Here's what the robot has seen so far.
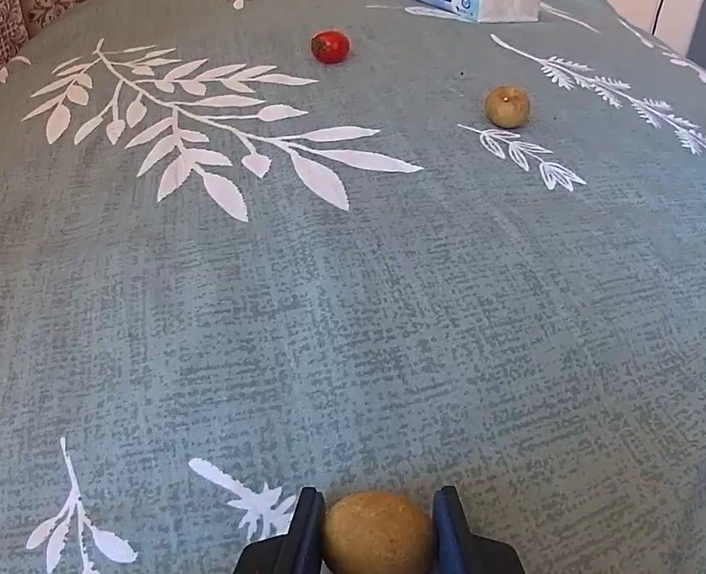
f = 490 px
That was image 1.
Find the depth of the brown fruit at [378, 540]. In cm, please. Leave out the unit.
9.5

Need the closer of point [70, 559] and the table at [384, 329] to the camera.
point [70, 559]

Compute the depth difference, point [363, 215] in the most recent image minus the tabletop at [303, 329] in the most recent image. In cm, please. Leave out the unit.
4.2

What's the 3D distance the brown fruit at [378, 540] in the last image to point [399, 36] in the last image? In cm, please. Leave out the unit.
38.8

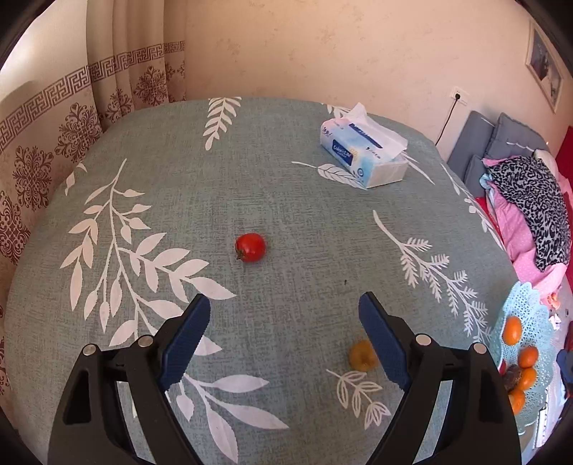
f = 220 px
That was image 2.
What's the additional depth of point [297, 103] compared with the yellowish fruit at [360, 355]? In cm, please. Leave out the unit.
24.0

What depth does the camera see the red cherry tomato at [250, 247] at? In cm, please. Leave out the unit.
19.3

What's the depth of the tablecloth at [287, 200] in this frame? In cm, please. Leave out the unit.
25.5

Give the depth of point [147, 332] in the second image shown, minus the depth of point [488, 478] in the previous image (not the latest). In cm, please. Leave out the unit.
2.1

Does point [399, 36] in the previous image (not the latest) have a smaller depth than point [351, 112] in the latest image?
no

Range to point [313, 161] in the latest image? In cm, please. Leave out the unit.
30.9

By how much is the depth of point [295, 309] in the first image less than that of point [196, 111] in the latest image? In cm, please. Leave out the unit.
17.7

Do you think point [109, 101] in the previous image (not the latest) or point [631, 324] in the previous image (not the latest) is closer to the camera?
point [631, 324] in the previous image (not the latest)

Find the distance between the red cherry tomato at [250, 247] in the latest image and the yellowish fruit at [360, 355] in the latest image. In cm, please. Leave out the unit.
13.0

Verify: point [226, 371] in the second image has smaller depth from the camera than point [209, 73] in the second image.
yes

